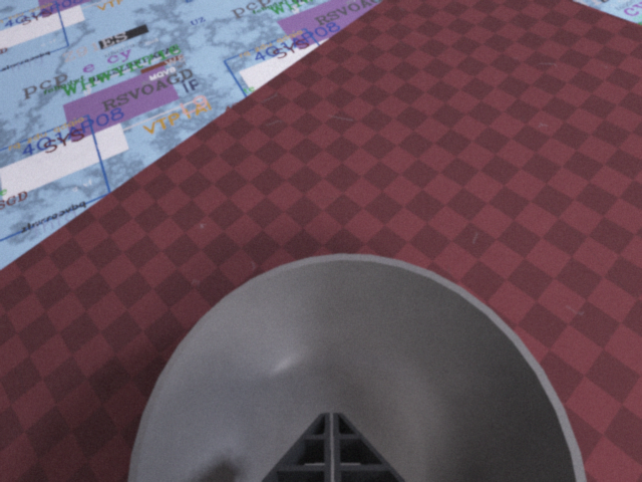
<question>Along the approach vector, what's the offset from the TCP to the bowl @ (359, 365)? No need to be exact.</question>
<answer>4 centimetres</answer>
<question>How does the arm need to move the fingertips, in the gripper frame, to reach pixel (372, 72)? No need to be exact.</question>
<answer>Right 3 centimetres, up 13 centimetres, forward 19 centimetres</answer>
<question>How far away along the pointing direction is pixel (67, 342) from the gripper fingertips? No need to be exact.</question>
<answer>6 centimetres</answer>
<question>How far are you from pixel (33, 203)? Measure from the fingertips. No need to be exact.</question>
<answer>23 centimetres</answer>
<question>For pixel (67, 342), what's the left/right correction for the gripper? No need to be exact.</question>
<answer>Left 14 centimetres</answer>
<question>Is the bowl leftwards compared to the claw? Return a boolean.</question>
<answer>False</answer>
